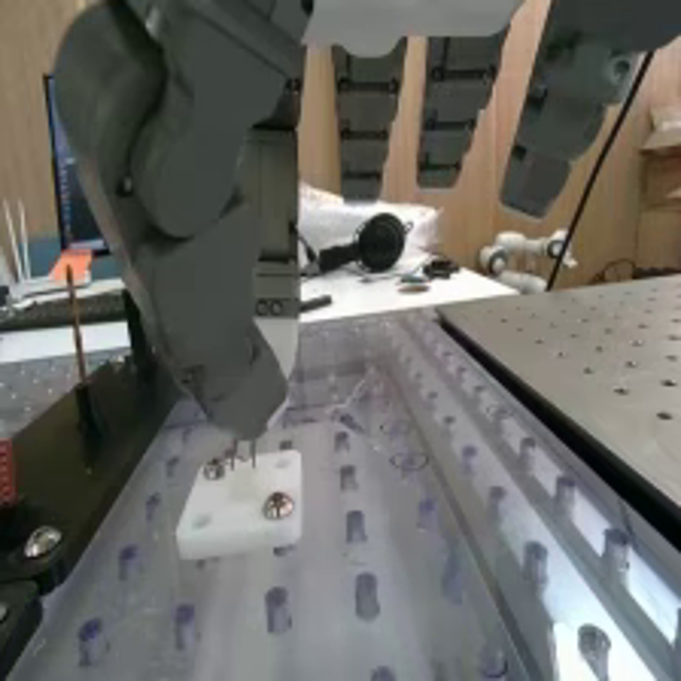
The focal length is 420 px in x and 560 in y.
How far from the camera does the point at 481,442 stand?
175 millimetres

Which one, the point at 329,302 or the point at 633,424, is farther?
the point at 329,302

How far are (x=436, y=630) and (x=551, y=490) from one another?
0.215ft

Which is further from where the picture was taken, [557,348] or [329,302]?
[329,302]

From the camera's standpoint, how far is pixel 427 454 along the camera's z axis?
171 millimetres

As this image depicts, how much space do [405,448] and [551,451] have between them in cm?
5.8

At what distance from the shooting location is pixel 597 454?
0.564 ft

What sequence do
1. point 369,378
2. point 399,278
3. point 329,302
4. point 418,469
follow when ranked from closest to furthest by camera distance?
point 418,469, point 369,378, point 329,302, point 399,278

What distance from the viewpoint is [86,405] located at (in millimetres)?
206

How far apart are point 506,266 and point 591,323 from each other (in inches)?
96.34

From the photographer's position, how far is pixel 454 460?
0.17 meters

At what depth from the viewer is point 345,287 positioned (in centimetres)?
85.0

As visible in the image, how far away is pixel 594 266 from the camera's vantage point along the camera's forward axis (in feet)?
9.46

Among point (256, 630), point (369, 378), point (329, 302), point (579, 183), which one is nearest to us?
point (256, 630)

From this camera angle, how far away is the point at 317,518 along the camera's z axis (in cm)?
14.3

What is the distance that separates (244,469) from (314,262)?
0.90 meters

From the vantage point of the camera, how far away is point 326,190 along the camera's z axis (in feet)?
8.91

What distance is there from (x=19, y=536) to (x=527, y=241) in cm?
272.5

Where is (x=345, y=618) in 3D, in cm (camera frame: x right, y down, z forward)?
(0.0, 5.5, 10.9)

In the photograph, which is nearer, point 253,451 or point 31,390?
point 253,451

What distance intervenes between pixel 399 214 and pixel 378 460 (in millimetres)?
959

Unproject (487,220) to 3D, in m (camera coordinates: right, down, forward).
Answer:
(0.912, -0.571, 2.653)

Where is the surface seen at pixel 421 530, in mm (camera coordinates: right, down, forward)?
(25, 47, 134)
